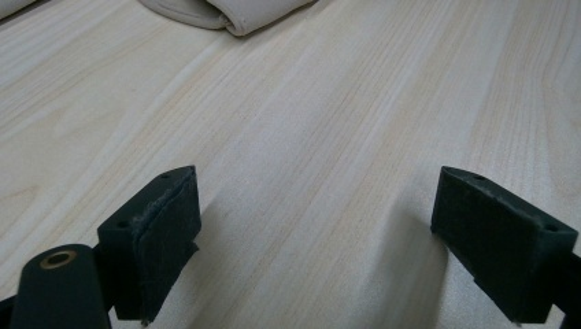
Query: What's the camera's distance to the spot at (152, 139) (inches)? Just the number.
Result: 5
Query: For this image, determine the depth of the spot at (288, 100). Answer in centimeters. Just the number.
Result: 13
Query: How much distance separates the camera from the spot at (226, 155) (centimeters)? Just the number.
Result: 12
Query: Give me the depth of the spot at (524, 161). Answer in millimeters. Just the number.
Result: 116
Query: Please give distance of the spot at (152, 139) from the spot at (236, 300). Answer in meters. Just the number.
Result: 0.07
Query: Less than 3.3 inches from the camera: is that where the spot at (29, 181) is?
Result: no
